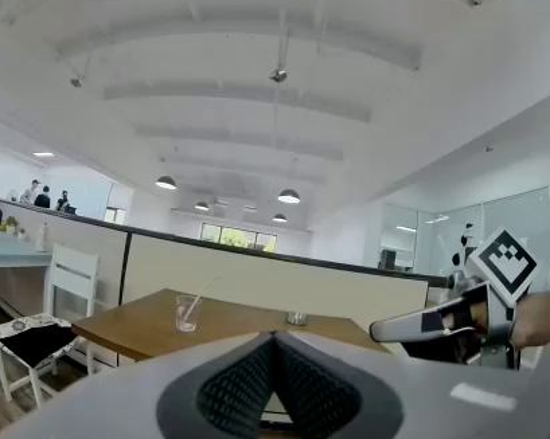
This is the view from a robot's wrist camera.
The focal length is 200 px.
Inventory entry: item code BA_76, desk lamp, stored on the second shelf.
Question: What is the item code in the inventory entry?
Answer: The item code is BA_76.

Question: Tell me the distance between the camera and the point at (184, 316). In meters, please.
Answer: 0.55 meters

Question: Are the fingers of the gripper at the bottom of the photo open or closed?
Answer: The fingers look open, spread apart toward the camera and not holding anything.

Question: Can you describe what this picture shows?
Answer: A gripper's camera looks across a wooden table in a bright white room with hanging lamps, a white chair to the left and another gripper device on the right.

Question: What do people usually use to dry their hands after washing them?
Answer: A towel

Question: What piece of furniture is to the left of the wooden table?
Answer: A white chair is to the left of the wooden table.

